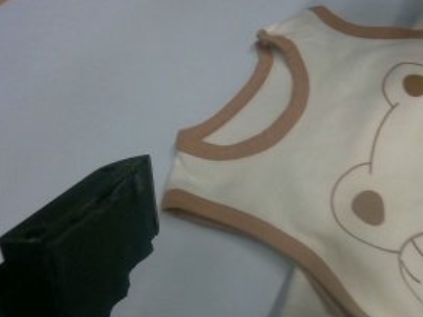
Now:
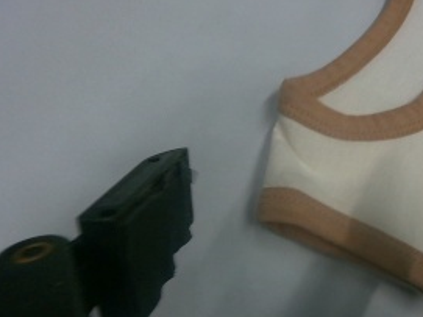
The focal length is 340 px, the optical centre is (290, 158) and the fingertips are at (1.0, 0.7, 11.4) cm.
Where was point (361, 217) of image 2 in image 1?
[222, 202]
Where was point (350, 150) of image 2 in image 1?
[220, 166]
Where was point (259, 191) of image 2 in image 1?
[164, 193]
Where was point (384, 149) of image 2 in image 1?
[242, 162]
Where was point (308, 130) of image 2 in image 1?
[194, 157]
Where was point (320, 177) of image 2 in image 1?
[201, 182]
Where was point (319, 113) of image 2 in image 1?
[202, 147]
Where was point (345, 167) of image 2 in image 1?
[216, 175]
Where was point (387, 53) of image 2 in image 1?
[251, 105]
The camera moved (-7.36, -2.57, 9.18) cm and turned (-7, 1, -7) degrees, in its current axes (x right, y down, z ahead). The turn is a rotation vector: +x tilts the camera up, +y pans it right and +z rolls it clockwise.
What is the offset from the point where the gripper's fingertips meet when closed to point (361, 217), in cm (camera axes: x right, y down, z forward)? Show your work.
Same point in image 1: (222, 202)
Lens distortion: small
With the camera's turn undone = (222, 202) rotated by (7, -1, 7) degrees = (214, 151)
Parallax in x = 214 − 361 = -147 px
Pixels from centre = 214 − 290 = -76 px
Depth = (focal length × move right − pixels from centre × move ahead) / parallax = (340 × (-7.36) − (-76) × 9.18) / (-147) = (-2502.4 − (-697.68)) / (-147) = -1804.72 / (-147) = 12.3 cm
Right of the camera = (x − centre x) × depth / focal length = (361 − 290) × 12.3 / 340 = 2.6 cm
Down from the camera = (y − centre y) × depth / focal length = (217 − 158) × 12.3 / 340 = 2.1 cm
From the fingertips = (right, down, depth) − fingertips = (2.6, 2.1, 12.3) − (1.0, 0.7, 11.4) = (1.6, 1.4, 0.9) cm
If I closed now, would that point be between the fingertips? maybe
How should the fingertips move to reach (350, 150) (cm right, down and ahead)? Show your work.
Same point in image 1: (220, 166)
Lens distortion: small
With the camera's turn undone = (220, 166) rotated by (7, -1, 7) degrees = (215, 115)
Parallax in x = 215 − 350 = -135 px
Pixels from centre = 215 − 290 = -75 px
Depth = (focal length × move right − pixels from centre × move ahead) / parallax = (340 × (-7.36) − (-75) × 9.18) / (-135) = (-2502.4 − (-688.5)) / (-135) = -1813.9 / (-135) = 13.4 cm
Right of the camera = (x − centre x) × depth / focal length = (350 − 290) × 13.4 / 340 = 2.4 cm
Down from the camera = (y − centre y) × depth / focal length = (150 − 158) × 13.4 / 340 = -0.3 cm
From the fingertips = (right, down, depth) − fingertips = (2.4, -0.3, 13.4) − (1.0, 0.7, 11.4) = (1.4, -1.0, 2.0) cm
If I closed now, would that point be between the fingertips? no
